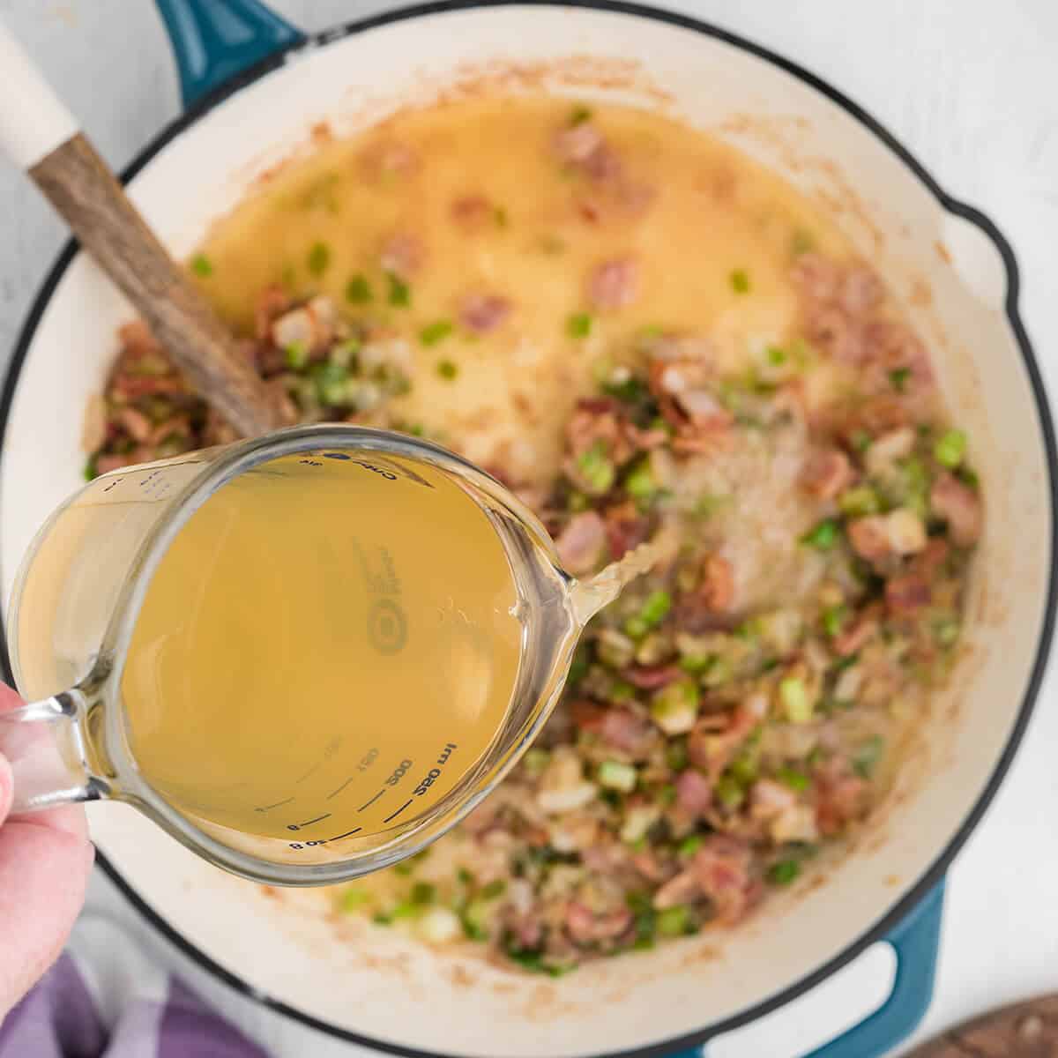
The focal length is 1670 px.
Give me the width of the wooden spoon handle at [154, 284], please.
1.6 cm, roughly.
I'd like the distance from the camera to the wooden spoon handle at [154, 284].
Estimated at 44.9 cm.
